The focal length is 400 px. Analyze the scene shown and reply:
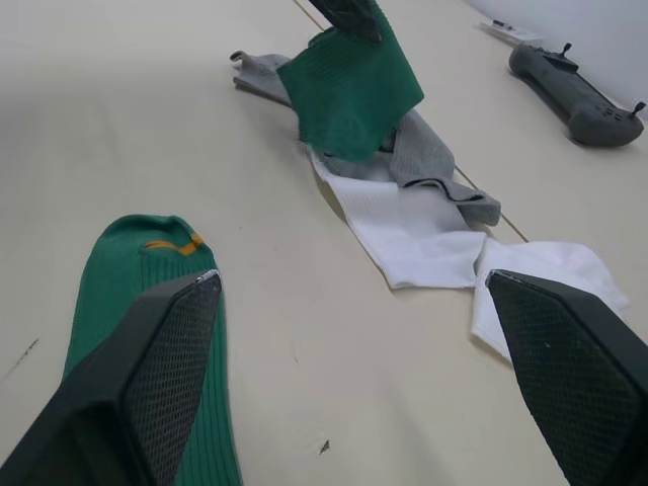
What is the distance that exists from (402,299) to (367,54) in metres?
0.18

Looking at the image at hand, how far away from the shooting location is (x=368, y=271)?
26.8cm

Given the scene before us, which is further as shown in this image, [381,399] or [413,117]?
[413,117]

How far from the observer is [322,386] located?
20.7 cm

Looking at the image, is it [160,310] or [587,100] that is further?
[587,100]

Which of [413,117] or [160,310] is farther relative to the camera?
[413,117]

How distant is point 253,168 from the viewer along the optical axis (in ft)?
1.04

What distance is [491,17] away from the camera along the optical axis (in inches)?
29.84

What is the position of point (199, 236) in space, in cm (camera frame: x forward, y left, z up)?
(25.3, 8.0, 0.3)

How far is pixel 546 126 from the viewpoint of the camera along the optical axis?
1.583 ft

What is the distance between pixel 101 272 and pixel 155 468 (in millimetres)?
184

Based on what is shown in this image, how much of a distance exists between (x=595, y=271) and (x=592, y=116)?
0.25 meters

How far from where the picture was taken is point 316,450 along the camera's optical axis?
0.609 feet

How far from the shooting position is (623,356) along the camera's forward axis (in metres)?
0.06

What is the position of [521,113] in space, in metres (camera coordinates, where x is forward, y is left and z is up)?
(0.491, -0.246, 0.158)

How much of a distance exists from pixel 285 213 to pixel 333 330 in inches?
3.89

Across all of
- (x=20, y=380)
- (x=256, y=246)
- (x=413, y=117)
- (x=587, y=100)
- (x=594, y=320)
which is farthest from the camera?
(x=587, y=100)

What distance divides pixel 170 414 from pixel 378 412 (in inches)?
6.14

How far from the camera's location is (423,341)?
23.8 centimetres

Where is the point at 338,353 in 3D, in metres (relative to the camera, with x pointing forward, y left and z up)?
(0.221, -0.008, -0.063)

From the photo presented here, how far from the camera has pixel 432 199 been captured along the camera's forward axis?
0.29m

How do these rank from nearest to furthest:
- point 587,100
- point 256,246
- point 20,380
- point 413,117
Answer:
point 20,380
point 256,246
point 413,117
point 587,100

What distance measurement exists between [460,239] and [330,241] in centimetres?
9.4
